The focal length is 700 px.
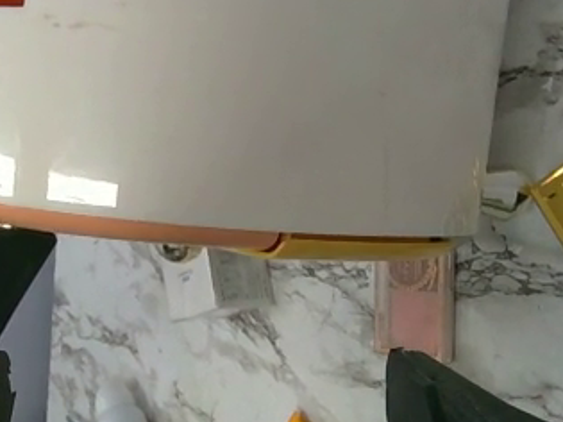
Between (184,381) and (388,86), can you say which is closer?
(388,86)

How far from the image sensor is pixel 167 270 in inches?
18.82

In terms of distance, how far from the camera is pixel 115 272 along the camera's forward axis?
63.5cm

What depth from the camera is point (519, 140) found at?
13.38 inches

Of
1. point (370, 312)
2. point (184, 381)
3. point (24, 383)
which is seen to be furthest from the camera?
point (24, 383)

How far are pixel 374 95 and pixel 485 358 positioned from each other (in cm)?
18.5

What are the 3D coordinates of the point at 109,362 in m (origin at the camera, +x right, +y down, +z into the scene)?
(-0.162, 0.142, 0.641)

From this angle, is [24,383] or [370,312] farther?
[24,383]

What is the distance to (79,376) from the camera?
0.693m

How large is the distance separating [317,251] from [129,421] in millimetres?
406

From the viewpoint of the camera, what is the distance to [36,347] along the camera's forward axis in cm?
79.0

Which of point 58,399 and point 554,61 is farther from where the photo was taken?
point 58,399

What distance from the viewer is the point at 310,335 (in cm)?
44.2

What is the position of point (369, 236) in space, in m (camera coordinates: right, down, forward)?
(0.027, 0.009, 0.225)

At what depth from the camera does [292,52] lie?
0.199m

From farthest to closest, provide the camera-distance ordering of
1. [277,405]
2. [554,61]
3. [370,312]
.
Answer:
[277,405] → [370,312] → [554,61]

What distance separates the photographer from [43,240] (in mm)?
247

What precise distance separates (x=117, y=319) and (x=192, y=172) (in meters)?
0.474

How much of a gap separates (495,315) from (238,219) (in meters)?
0.195

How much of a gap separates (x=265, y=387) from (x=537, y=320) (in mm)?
205

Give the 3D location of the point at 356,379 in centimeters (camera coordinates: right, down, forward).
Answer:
(4.4, 10.0, 41.1)

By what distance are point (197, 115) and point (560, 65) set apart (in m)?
0.204

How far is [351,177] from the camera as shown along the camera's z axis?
0.708 feet
